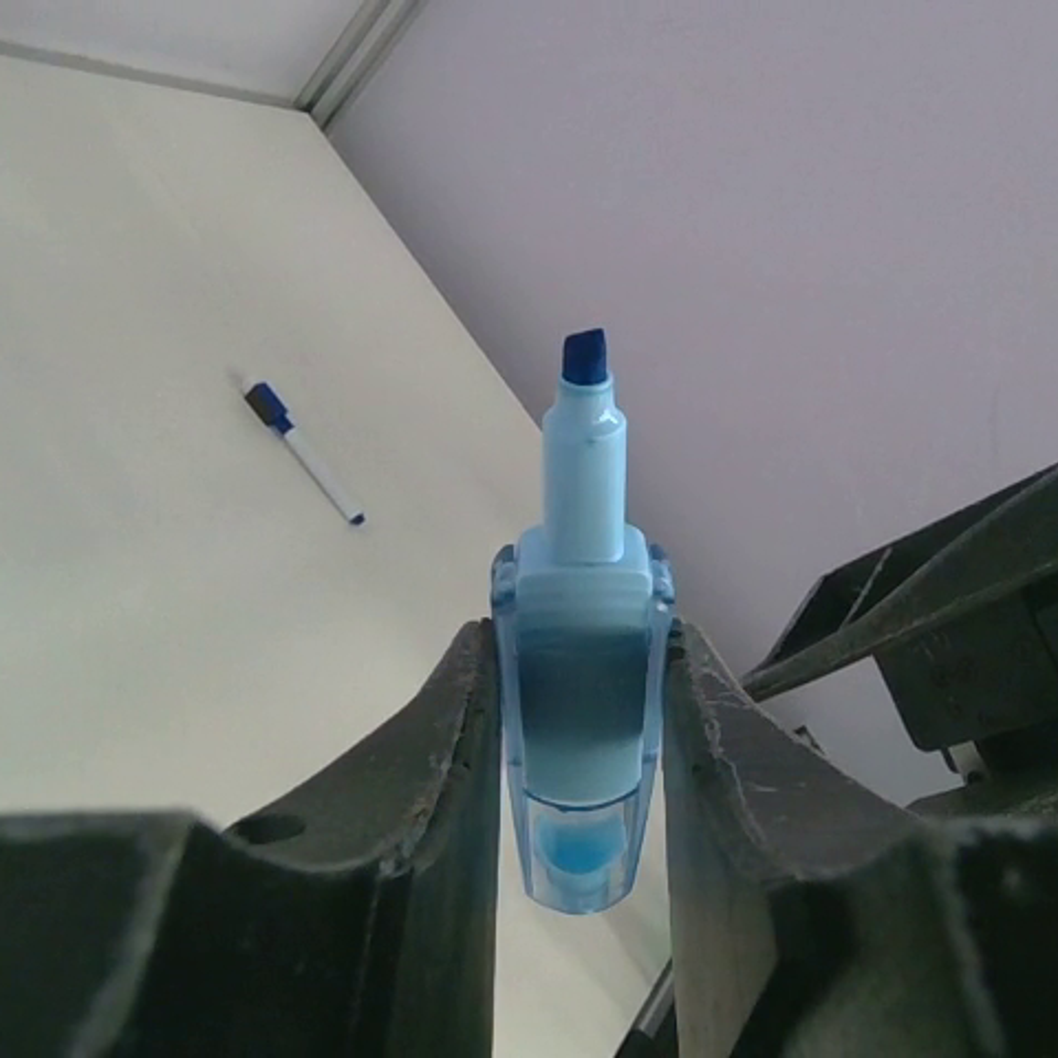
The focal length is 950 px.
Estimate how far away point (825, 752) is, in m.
0.843
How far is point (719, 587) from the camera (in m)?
0.843
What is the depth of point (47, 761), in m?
0.378
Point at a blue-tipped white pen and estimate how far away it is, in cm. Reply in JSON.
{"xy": [258, 395], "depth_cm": 57.3}
